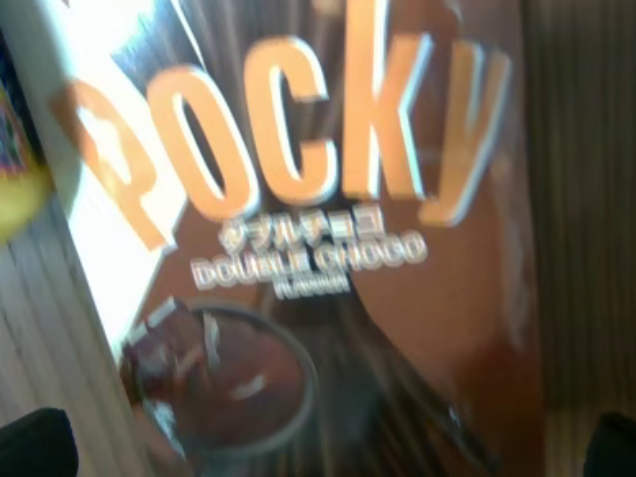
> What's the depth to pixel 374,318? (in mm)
Estimated at 81 mm.
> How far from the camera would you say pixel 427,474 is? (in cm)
Its depth is about 9.5 cm.
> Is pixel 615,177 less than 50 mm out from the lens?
No.
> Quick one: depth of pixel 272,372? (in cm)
Depth: 8.6 cm.
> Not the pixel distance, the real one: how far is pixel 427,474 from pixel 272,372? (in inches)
Looks like 1.4 in.
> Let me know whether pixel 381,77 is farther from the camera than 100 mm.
No.
